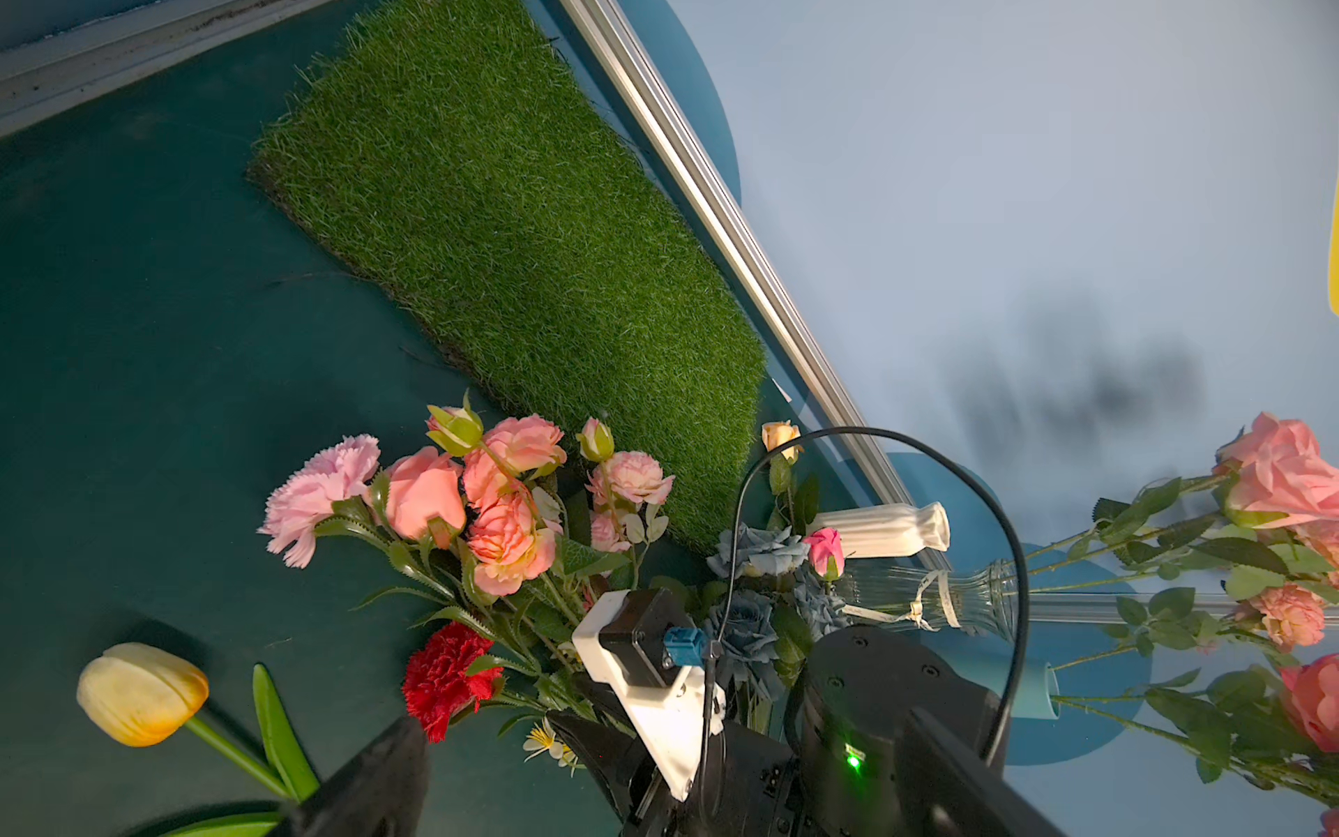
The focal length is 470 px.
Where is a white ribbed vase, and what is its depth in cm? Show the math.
Position in the image: (895, 530)
Opposite edges: (878, 505), (880, 556)
Apparent size = √((880 - 878)² + (556 - 505)²) = 51 px
Physical size ≈ 5.6 cm
Distance from the camera = focal length · physical size / apparent size = 470 · 5.6 / 51 = 51.6 cm
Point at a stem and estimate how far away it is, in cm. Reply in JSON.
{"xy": [197, 725], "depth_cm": 22.8}
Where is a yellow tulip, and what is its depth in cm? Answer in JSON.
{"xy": [141, 690], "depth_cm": 20.7}
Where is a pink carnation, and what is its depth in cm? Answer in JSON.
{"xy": [337, 472], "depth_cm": 24.2}
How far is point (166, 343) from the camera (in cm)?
24.3
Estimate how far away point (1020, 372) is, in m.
0.538
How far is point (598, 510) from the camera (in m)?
0.364
